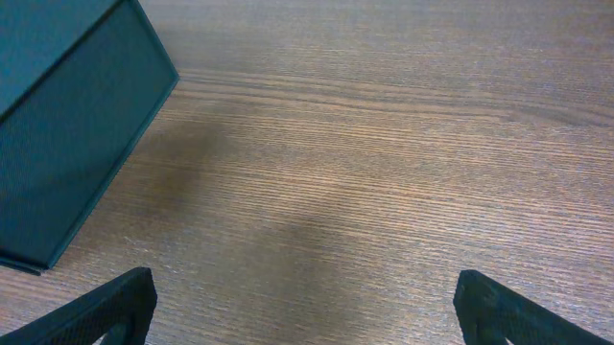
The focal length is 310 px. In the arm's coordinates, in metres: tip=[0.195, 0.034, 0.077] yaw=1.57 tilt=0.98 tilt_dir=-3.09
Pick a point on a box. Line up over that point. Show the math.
Box: at (88, 73)
Spot straight below the gripper: (318, 320)
Offset right in the image ≈ -0.140 m
Offset up in the image ≈ 0.136 m
Image right, in the arm's axes = (cos(yaw), sin(yaw)) = (cos(1.57), sin(1.57)) = (0.001, 1.000)
Image up, in the arm's axes = (-sin(yaw), cos(yaw)) = (-1.000, 0.001)
Move = offset right · image right + offset up · image up = -0.140 · (0.001, 1.000) + 0.136 · (-1.000, 0.001) = (-0.136, -0.140) m
Goal = tip + move = (0.195, 0.034) + (-0.136, -0.140) = (0.059, -0.106) m
Length of the move = √((-0.136)² + (-0.140)²) = 0.195 m
Lined up already (within 0.02 m)? 0.195 ≥ 0.02, so no
